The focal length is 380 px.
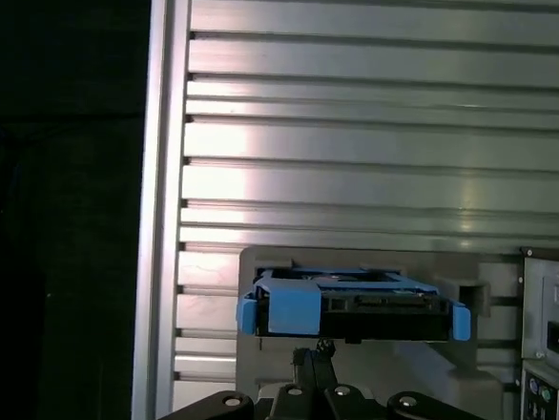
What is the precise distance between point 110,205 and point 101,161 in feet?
0.449

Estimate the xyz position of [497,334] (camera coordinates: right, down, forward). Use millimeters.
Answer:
(202, 115, 340)

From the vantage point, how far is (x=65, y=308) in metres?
1.146

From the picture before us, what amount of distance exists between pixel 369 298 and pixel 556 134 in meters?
0.288

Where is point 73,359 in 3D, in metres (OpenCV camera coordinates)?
(-0.623, 0.453, 1.138)

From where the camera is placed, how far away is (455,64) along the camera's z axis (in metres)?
0.352

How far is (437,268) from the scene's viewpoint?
34.0 centimetres

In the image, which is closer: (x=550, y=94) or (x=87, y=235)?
(x=550, y=94)

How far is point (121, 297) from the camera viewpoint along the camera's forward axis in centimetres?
113.7

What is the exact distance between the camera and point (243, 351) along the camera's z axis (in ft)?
1.101

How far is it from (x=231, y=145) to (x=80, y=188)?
0.980 metres

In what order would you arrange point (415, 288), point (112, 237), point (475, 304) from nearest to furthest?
point (415, 288)
point (475, 304)
point (112, 237)

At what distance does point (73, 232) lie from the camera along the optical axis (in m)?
1.154

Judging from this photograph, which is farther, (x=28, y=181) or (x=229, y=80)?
(x=28, y=181)

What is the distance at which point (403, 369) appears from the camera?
334mm

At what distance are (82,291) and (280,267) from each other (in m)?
1.041

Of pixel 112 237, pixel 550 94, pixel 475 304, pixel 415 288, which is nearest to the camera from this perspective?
pixel 415 288

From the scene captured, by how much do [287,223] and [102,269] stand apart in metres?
0.976

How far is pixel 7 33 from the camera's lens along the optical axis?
3.946 feet

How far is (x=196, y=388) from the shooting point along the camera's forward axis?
1.127ft

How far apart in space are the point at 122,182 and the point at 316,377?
1.137 metres

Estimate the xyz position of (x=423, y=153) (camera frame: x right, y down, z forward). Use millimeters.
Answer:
(134, -53, 350)

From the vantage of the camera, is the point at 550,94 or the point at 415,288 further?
the point at 550,94
